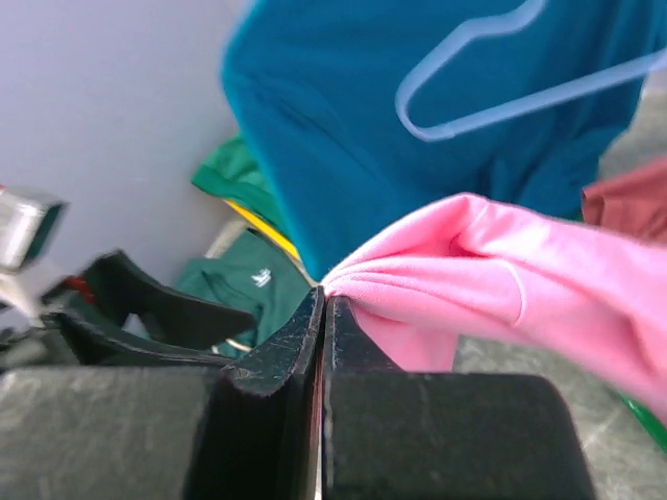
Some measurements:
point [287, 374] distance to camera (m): 0.073
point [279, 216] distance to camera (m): 0.680
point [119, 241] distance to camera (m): 0.708
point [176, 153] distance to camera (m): 0.762
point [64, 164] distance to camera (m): 0.625
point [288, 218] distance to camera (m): 0.346
